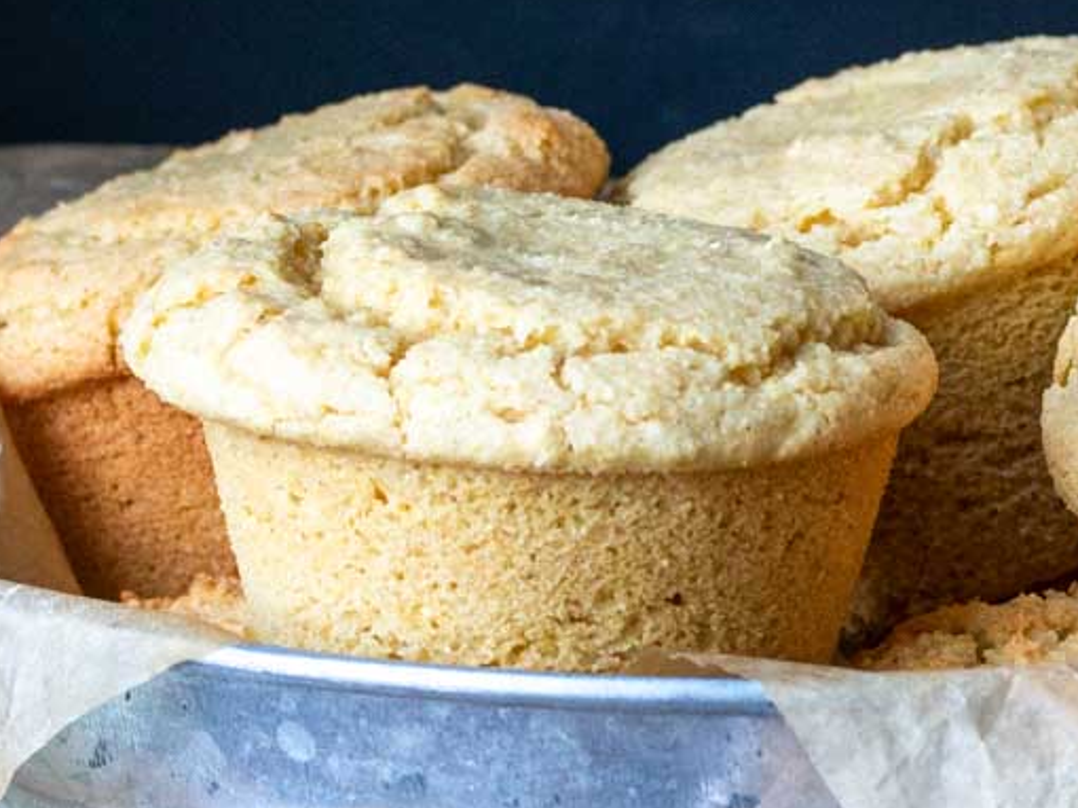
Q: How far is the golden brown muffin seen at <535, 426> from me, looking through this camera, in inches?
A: Approx. 20.3 inches
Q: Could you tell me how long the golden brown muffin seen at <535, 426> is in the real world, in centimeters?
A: Approx. 7.6 centimeters
